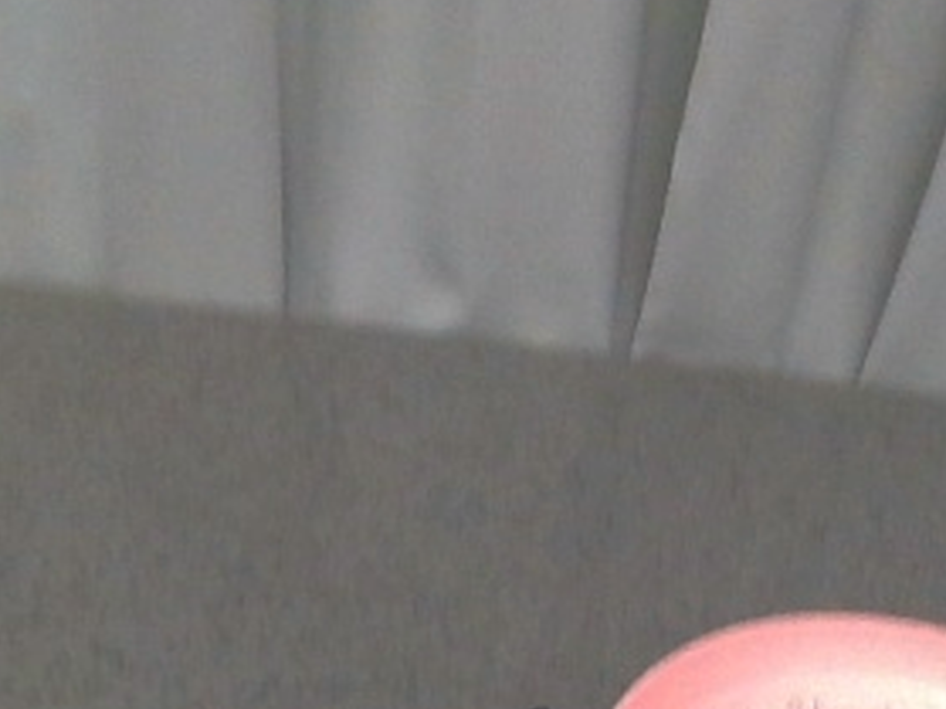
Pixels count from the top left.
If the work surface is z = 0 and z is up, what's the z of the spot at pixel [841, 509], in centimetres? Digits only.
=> 0.0
